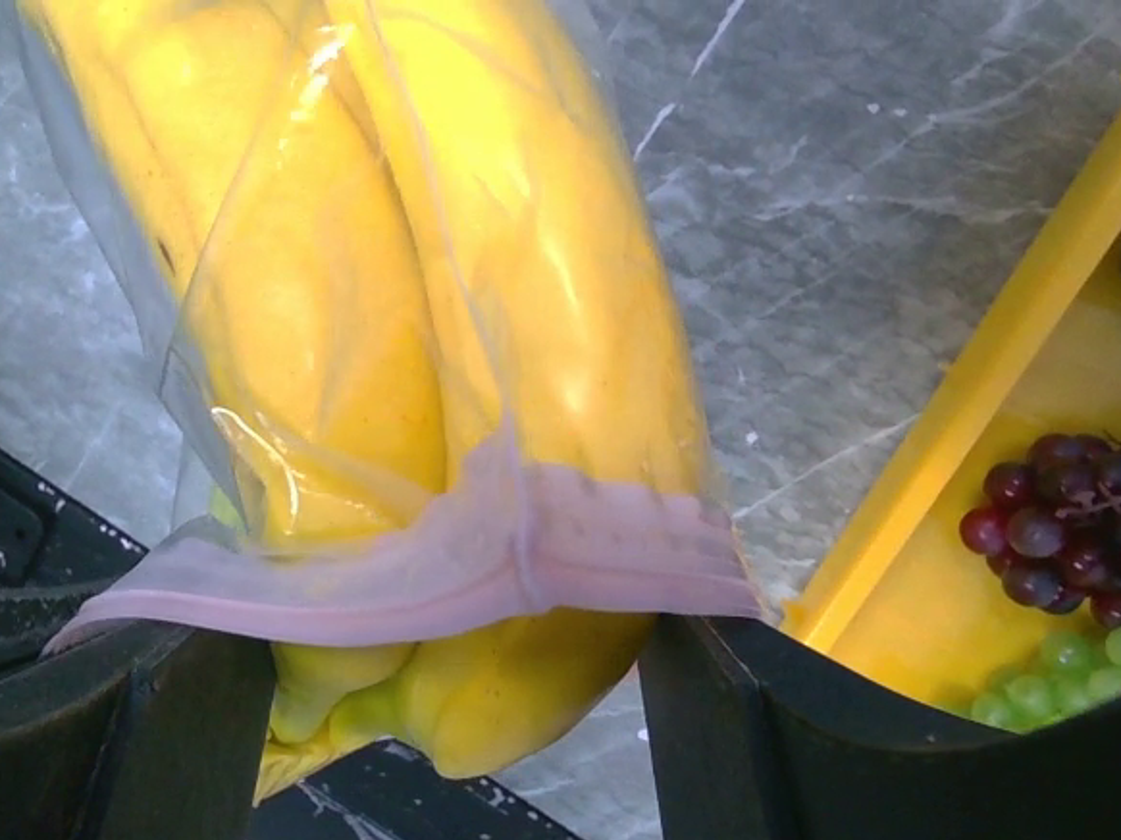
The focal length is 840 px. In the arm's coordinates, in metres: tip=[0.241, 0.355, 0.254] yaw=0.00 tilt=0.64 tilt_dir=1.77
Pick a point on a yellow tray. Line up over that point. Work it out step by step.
Yellow tray: at (1075, 361)
Where the gripper would land: (466, 563)
Error right in the picture ≈ 0.215 m
Error up in the picture ≈ 0.009 m
Picture right, in the arm's axes = (cos(yaw), sin(yaw)) = (cos(0.00), sin(0.00)) = (1.000, 0.000)
Picture up, in the arm's axes = (-sin(yaw), cos(yaw)) = (0.000, 1.000)
Move = error right × picture right + error up × picture up = 0.215 × (1.000, 0.000) + 0.009 × (0.000, 1.000) = (0.215, 0.009) m
Target = tip + move = (0.241, 0.355) + (0.215, 0.009) = (0.456, 0.364) m
Length of the move = √(0.215² + 0.009²) = 0.215 m
Lined up before the move (within 0.02 m)? 0.215 ≥ 0.02, so no
